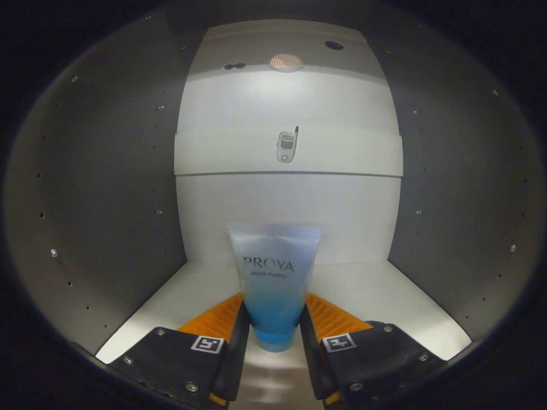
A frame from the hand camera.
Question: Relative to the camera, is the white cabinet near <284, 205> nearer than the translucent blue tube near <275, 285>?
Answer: No

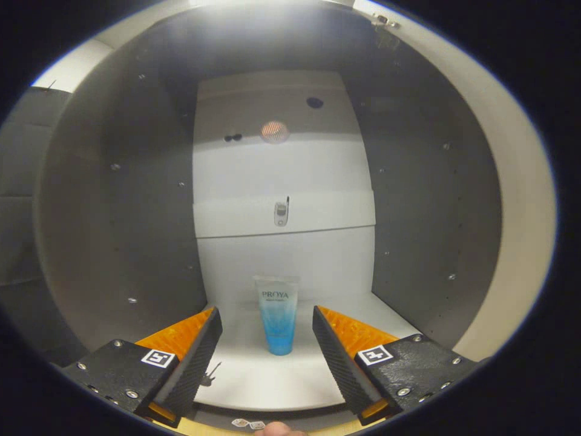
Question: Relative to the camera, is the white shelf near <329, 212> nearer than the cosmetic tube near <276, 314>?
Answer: No

